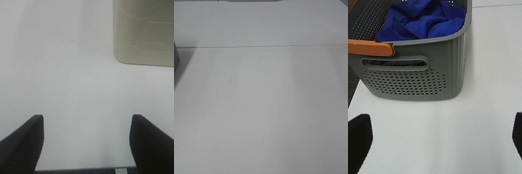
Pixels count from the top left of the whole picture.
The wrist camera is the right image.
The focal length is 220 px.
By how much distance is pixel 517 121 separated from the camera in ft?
0.376

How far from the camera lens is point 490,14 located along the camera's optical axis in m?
0.583

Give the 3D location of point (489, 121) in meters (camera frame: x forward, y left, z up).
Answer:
(0.391, -0.098, -0.061)

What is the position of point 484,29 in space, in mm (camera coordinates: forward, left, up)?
(548, -124, 145)

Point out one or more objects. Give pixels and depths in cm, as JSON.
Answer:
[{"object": "orange handle", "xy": [360, 45], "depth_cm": 31.1}, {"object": "basket", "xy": [414, 79], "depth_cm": 37.2}, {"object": "towel", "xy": [425, 21], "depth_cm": 46.7}]

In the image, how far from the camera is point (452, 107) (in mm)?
416

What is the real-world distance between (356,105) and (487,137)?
0.258 m

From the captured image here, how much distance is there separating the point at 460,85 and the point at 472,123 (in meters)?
0.075

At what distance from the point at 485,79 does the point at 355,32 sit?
26.6cm

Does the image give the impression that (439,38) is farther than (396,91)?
No

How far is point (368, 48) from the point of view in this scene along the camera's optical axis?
31.1 cm

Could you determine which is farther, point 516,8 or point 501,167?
point 516,8

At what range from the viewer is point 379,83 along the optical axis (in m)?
0.398

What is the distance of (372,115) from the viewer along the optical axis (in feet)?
1.388

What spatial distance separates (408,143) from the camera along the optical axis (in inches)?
15.00

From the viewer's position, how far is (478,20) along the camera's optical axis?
57.2cm

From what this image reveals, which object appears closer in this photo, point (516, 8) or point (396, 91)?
point (396, 91)

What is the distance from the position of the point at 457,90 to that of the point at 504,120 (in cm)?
10.0
